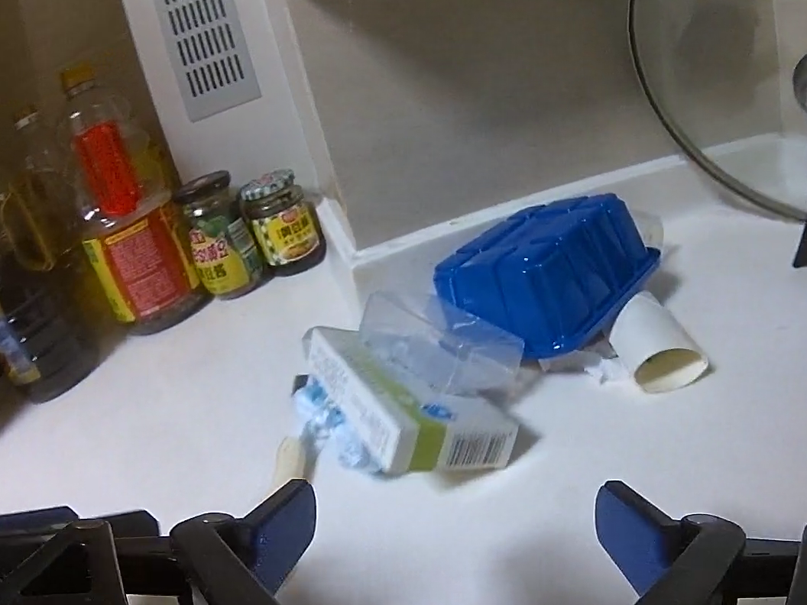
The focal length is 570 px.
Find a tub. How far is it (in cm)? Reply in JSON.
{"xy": [546, 276], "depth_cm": 31.9}
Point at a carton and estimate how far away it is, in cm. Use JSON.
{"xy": [412, 428], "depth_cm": 25.6}
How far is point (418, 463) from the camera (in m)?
0.27
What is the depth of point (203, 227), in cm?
52.3
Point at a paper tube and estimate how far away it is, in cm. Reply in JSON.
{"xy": [664, 344], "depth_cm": 30.6}
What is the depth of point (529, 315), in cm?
32.9
